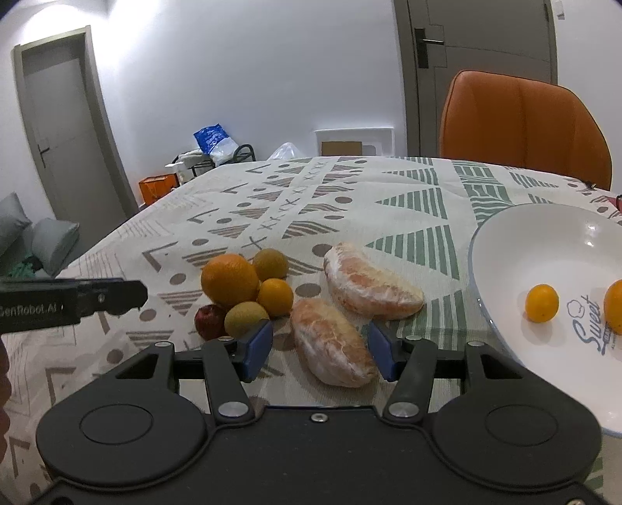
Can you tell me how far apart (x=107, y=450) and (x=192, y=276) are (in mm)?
222

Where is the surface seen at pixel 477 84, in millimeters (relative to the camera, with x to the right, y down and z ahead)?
(358, -391, 498)

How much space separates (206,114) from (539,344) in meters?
2.16

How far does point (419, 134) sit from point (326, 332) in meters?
1.56

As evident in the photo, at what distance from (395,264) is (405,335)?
6.6cm

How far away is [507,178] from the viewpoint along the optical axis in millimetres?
323

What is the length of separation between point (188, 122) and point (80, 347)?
2.13m

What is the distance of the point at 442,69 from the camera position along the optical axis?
1.17m

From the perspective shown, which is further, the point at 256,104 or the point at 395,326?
the point at 256,104

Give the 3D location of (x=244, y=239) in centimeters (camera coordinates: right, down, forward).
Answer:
(-7.0, -1.7, 26.6)

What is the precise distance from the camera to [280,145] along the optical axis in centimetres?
175.0

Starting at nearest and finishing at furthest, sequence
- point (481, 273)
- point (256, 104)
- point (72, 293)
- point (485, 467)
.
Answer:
point (485, 467)
point (72, 293)
point (481, 273)
point (256, 104)

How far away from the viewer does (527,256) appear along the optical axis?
0.18 m

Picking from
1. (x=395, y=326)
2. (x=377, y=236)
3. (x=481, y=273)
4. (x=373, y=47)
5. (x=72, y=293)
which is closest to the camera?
(x=72, y=293)

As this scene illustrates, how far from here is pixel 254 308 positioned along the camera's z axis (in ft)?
0.56

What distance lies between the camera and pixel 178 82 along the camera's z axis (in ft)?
5.47

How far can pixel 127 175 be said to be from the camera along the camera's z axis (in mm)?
2226

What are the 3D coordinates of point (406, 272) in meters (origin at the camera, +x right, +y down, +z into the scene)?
(0.062, 0.012, 0.202)

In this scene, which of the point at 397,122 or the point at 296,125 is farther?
the point at 296,125

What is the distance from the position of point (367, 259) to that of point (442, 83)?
1.48 meters

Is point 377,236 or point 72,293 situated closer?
point 72,293

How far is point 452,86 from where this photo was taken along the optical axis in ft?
1.68

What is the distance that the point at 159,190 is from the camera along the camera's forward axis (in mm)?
2136
